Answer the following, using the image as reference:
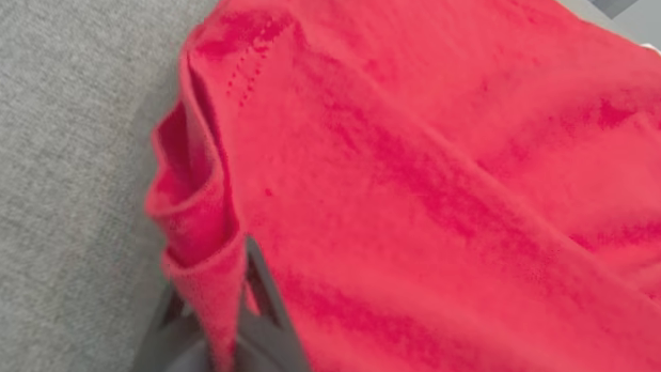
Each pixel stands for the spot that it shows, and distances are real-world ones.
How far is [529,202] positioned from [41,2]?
0.503 ft

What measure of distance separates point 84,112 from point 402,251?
0.292 ft

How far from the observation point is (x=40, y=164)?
0.103 m

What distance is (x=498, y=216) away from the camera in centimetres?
16.3

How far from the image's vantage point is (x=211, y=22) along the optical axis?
0.140m

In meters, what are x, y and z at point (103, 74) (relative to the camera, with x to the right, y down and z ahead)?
(-0.055, -0.028, 0.122)

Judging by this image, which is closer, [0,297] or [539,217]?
[0,297]

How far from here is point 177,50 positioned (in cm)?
14.0

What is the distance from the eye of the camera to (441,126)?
0.576 ft

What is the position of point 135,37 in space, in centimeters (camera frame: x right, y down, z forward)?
(-5.1, -3.9, 13.3)

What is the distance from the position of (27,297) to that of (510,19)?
20.8 centimetres

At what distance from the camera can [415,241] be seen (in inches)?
5.92

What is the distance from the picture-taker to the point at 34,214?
0.098 meters

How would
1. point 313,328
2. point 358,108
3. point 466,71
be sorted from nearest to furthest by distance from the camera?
point 313,328
point 358,108
point 466,71

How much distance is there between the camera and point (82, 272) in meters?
0.099

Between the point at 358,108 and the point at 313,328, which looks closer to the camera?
the point at 313,328

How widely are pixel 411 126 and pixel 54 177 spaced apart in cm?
9.8

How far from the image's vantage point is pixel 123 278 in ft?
0.341

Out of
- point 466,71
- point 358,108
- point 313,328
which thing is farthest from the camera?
point 466,71

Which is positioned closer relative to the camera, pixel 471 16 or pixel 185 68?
pixel 185 68

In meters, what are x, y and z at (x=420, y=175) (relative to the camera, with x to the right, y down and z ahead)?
(0.024, -0.002, 0.157)

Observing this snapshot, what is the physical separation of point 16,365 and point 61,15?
8.6 centimetres
